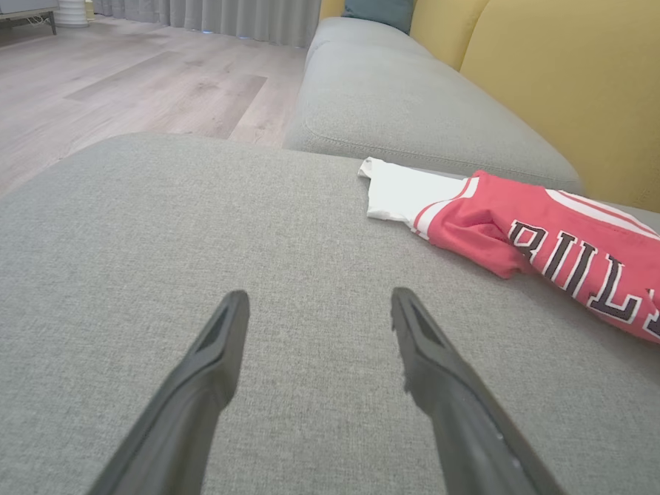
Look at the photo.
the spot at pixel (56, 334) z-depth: 0.19 m.
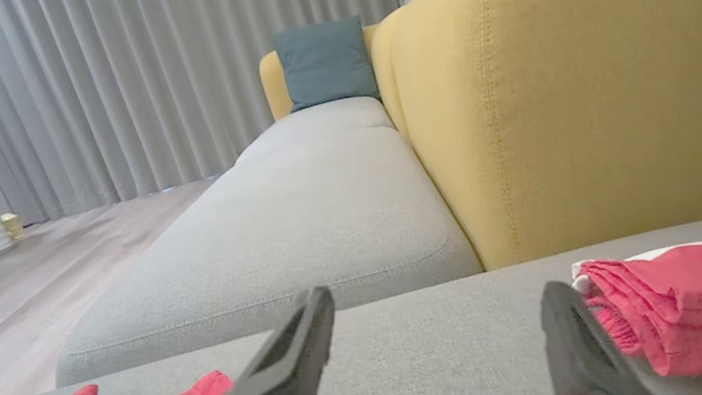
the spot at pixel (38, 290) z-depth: 2.31 m.
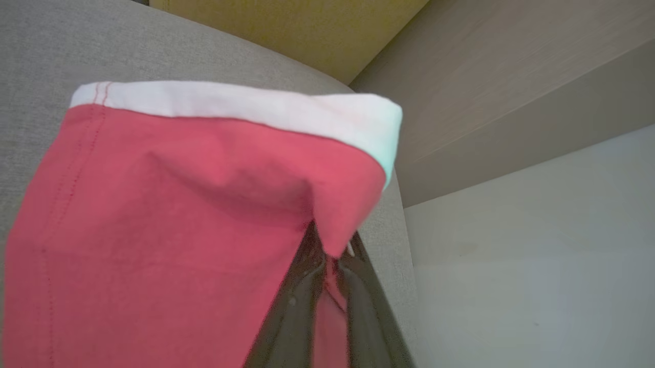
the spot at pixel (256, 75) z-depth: 0.25 m.
